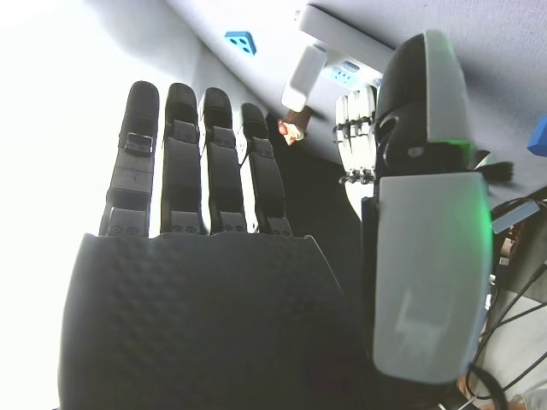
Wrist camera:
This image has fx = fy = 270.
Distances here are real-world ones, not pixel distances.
<question>Determine the distance from point (325,17) to point (335,92). Reply in plain English.</question>
<answer>The distance is about 17.3 centimeters.</answer>
<question>What distance separates point (218,36) from the camera? Reply in plain English.</question>
<answer>Roughly 45.0 centimeters.</answer>
<question>Would point (259,98) be more than 28 centimeters from the camera in this shot? Write 1 for yes and 0 for no.</question>
<answer>1</answer>
<question>Estimate how far point (360,65) lies from point (259,98) in the physical scene. Reply in plain English.</question>
<answer>Around 39.5 centimeters, point to point.</answer>
